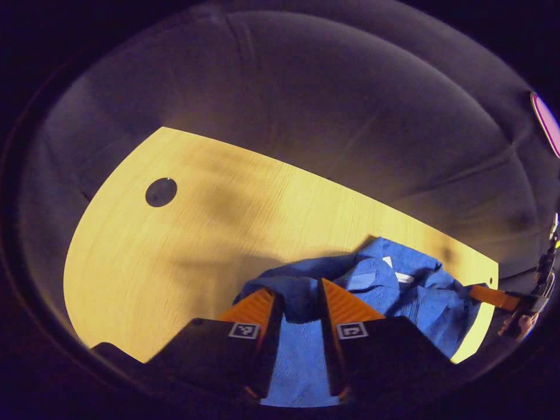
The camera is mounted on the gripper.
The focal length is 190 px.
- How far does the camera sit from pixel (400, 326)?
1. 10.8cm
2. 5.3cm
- 2
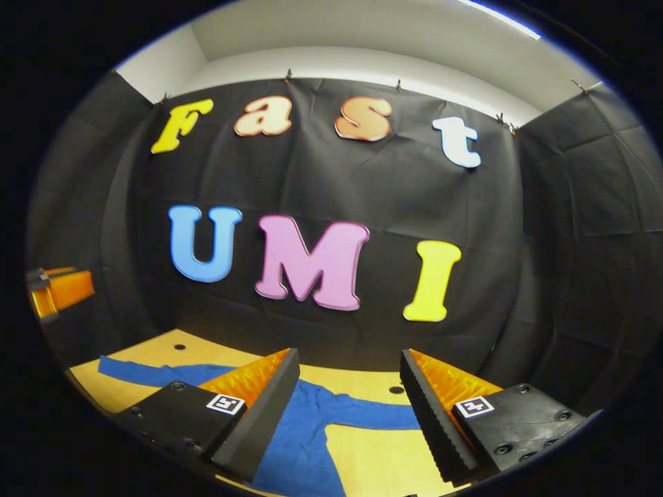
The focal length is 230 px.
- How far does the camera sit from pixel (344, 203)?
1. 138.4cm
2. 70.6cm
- 2
